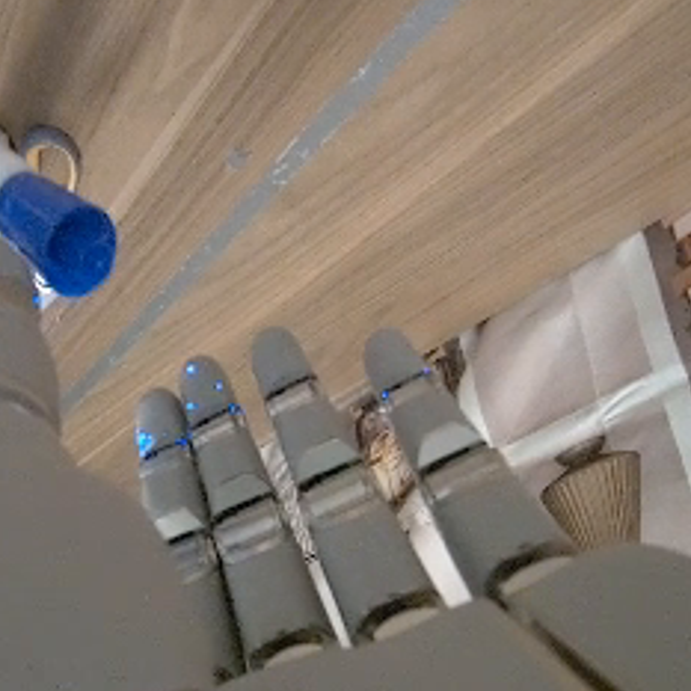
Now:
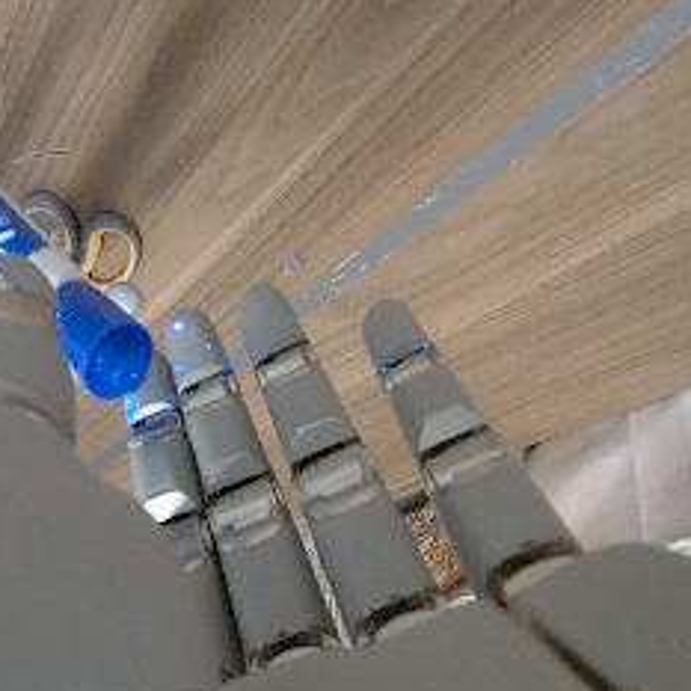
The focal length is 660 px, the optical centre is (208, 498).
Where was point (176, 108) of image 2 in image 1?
[99, 1]
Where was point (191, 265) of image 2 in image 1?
[134, 174]
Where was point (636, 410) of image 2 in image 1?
[577, 269]
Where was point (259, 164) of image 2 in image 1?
[190, 53]
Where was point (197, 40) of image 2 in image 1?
out of view
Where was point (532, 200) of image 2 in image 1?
[463, 58]
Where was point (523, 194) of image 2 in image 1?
[454, 52]
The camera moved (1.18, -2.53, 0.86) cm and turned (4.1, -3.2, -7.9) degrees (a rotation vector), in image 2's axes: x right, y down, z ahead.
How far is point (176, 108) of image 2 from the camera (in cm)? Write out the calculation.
In image 1: (99, 1)
Lens distortion: small, but non-square pixels can throw off triangulation
Depth ≈ 35.6 cm
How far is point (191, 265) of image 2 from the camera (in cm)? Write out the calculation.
In image 1: (134, 174)
Lens distortion: small, but non-square pixels can throw off triangulation
Depth ≈ 45.3 cm
